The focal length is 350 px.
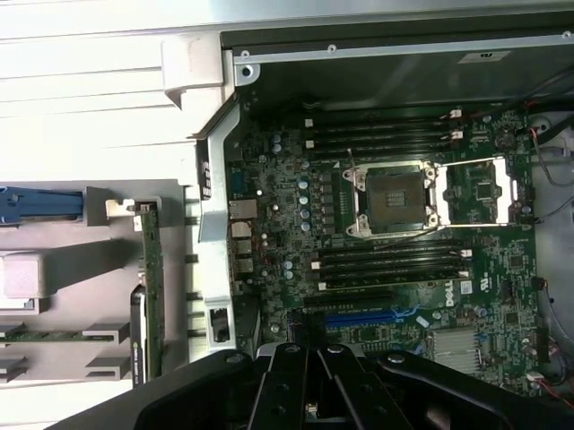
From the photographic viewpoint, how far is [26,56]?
1.197 ft

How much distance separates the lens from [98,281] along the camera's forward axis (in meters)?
0.36

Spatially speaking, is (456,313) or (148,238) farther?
(456,313)

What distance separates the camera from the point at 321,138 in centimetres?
34.2

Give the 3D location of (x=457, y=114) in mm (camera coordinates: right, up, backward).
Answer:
(163, 100, -333)

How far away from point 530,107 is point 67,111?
47.6 cm

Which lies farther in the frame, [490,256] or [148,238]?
[490,256]

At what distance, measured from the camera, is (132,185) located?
0.36 meters

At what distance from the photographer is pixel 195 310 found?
37.2cm

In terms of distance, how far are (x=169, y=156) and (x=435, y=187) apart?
0.27m

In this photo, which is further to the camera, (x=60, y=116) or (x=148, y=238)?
(x=60, y=116)

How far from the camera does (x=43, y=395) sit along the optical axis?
14.72 inches

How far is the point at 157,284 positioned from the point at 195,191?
0.342 ft

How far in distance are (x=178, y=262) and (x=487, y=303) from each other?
32.0cm

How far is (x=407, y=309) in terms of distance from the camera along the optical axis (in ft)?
1.16

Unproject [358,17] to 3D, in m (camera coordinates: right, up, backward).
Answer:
(0.075, 0.209, -0.362)

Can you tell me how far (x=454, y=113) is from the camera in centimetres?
33.4

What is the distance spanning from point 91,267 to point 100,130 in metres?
0.15

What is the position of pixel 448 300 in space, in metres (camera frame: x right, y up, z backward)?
(0.165, -0.083, -0.356)

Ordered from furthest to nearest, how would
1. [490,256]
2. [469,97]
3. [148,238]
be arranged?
1. [490,256]
2. [469,97]
3. [148,238]

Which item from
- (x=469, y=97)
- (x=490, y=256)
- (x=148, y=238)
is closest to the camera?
(x=148, y=238)

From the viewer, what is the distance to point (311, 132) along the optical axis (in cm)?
33.8

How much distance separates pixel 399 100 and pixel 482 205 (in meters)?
0.14
